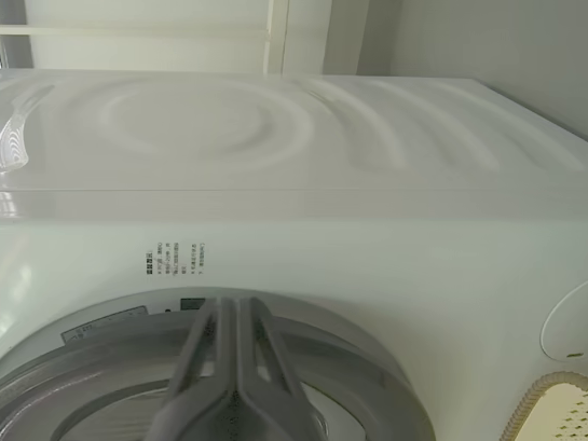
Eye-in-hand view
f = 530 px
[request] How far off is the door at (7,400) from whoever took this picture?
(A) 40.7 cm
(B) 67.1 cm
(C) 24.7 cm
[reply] A
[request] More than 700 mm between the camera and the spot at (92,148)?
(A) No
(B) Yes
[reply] A
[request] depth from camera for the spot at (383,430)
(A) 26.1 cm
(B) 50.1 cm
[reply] B
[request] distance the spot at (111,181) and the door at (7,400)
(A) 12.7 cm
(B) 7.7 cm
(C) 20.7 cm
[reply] C
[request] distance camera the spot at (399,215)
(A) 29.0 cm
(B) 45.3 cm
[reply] B
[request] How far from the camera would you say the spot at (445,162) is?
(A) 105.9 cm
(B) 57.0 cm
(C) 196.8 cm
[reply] B
